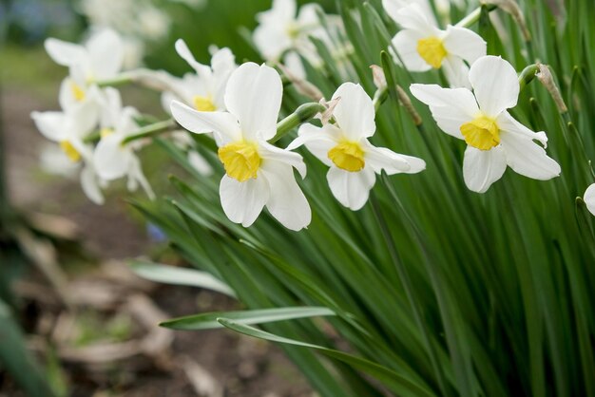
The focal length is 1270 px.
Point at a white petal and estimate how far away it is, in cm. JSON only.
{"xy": [255, 100], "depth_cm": 59.0}
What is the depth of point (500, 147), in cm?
58.8
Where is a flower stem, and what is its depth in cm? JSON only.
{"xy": [297, 119], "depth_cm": 59.6}
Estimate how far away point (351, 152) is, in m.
0.593
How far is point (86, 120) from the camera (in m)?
0.780
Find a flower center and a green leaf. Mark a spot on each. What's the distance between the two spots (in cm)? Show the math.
Flower center: at (240, 160), depth ≈ 59.3 cm
Green leaf: at (245, 316), depth ≈ 67.6 cm
Difference in the image plane ≈ 8.1 cm
Depth difference = 67.6 − 59.3 = 8.3 cm
Distance = √(difference in the image plane² + depth difference²) = √(8.1² + 8.3²) = 11.6 cm
